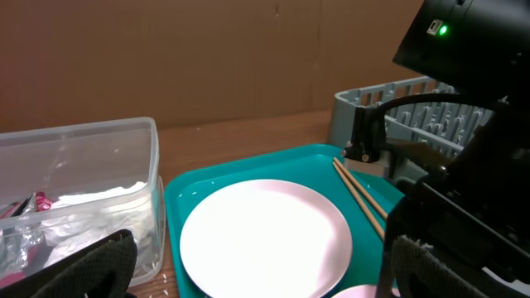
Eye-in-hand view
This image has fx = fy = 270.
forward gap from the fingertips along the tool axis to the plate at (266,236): 17 cm.
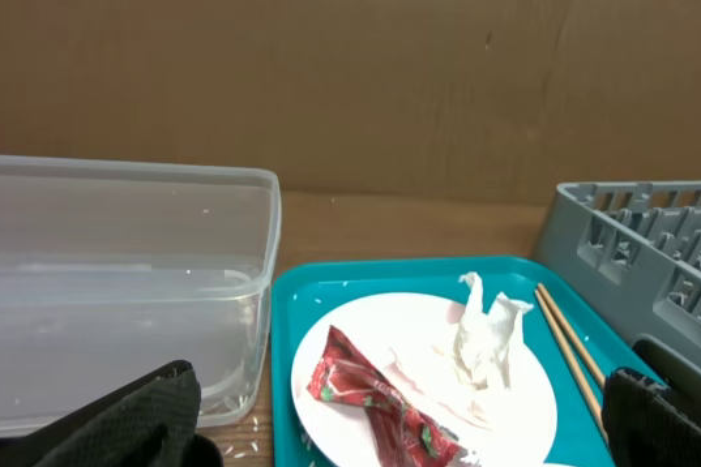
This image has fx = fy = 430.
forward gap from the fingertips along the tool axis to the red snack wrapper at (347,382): 14 cm.
